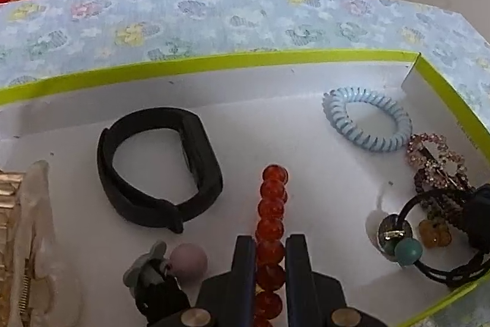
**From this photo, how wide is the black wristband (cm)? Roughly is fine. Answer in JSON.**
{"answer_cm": 5}

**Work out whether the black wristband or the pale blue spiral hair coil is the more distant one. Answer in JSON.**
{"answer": "pale blue spiral hair coil"}

